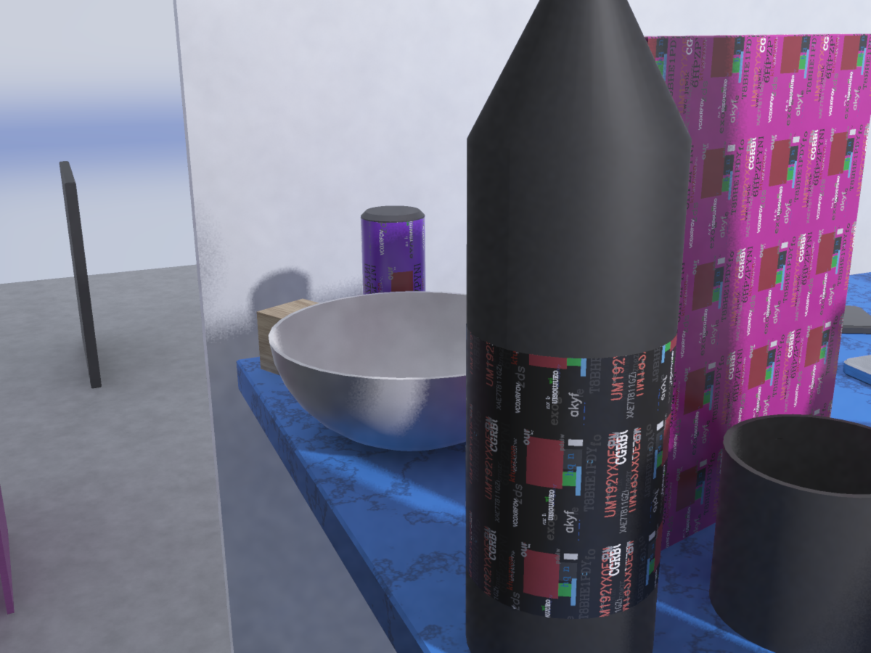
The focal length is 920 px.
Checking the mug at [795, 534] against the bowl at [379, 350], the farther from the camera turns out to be the bowl.
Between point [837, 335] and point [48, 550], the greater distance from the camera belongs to point [48, 550].
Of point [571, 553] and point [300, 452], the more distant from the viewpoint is point [300, 452].
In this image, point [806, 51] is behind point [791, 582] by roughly 68 mm.
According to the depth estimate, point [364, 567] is 506 mm from the camera.
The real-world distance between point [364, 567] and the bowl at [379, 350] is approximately 254 mm.
